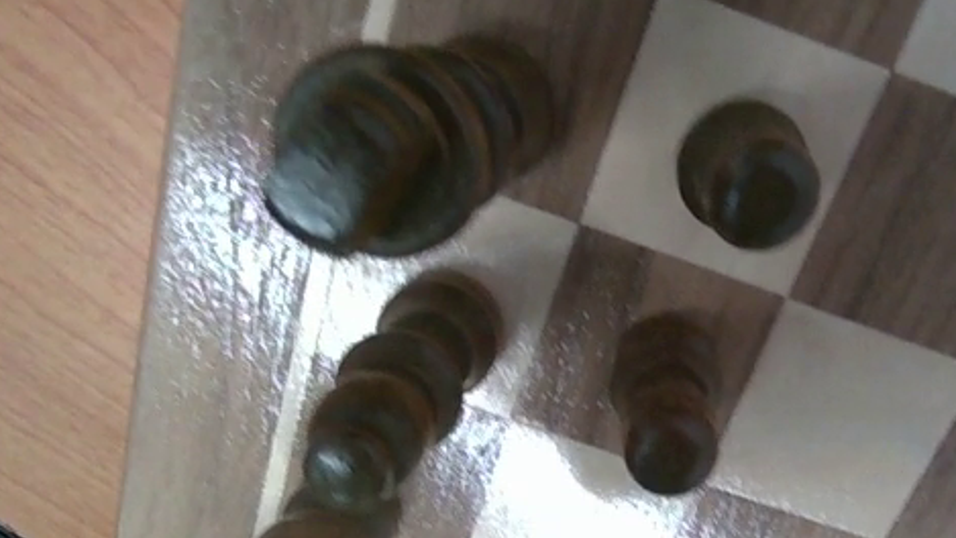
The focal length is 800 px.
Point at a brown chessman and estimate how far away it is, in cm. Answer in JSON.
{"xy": [396, 139], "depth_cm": 5.1}
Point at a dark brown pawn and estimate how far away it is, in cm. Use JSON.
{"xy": [667, 365], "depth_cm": 9.9}
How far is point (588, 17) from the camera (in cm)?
9.6
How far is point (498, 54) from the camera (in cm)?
9.1
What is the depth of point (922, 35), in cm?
9.4
